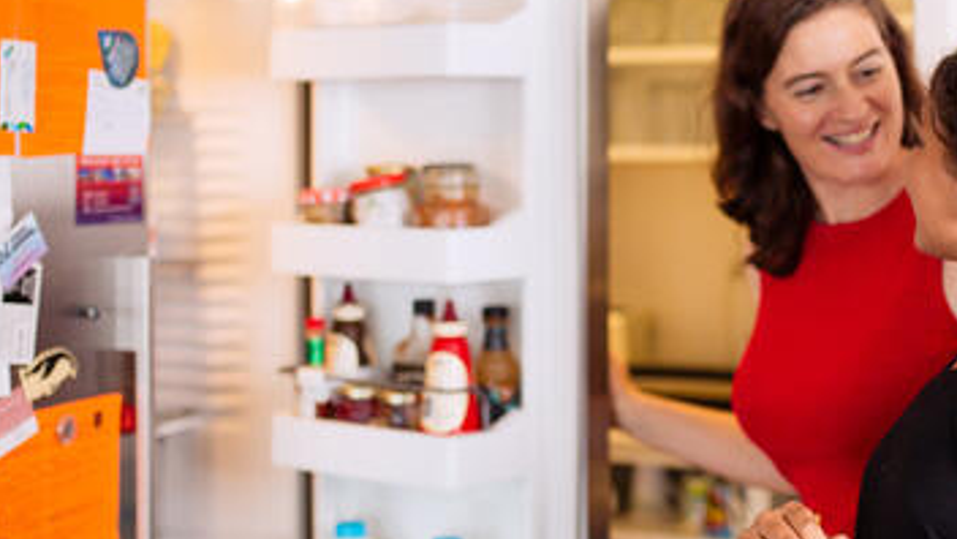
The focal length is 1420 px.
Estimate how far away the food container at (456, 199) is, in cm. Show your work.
Edges: (413, 205), (487, 205)
True size ≈ 10.5 cm
Size in pixels = 487 − 413 = 74 px
Depth = focal length × true size ÷ size in pixels = 1420 × 10.5 ÷ 74 = 201.5 cm
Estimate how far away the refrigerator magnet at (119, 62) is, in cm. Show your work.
Edges: (119, 29), (119, 88)
True size ≈ 7.3 cm
Size in pixels = 88 − 29 = 59 px
Depth = focal length × true size ÷ size in pixels = 1420 × 7.3 ÷ 59 = 175.7 cm
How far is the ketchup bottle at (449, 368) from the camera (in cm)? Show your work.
Edges: (445, 301), (451, 435)
True size ≈ 18.5 cm
Size in pixels = √((451 − 445)² + (435 − 301)²) = 134 px
Depth = focal length × true size ÷ size in pixels = 1420 × 18.5 ÷ 134 = 196.0 cm
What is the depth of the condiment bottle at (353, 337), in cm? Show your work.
Edges: (350, 283), (350, 378)
True size ≈ 14.1 cm
Size in pixels = 378 − 283 = 95 px
Depth = focal length × true size ÷ size in pixels = 1420 × 14.1 ÷ 95 = 210.8 cm
